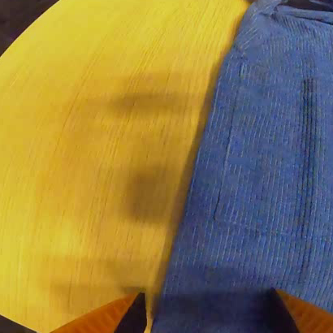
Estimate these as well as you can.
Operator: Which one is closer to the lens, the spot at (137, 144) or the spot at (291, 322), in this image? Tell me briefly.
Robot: the spot at (291, 322)
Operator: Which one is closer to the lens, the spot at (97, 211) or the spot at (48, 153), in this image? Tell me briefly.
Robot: the spot at (97, 211)
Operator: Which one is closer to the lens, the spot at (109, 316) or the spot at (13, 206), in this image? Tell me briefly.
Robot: the spot at (109, 316)
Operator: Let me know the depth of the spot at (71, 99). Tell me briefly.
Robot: Depth: 0.204 metres.
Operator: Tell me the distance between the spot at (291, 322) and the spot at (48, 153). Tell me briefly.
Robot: Somewhere around 0.203 metres.
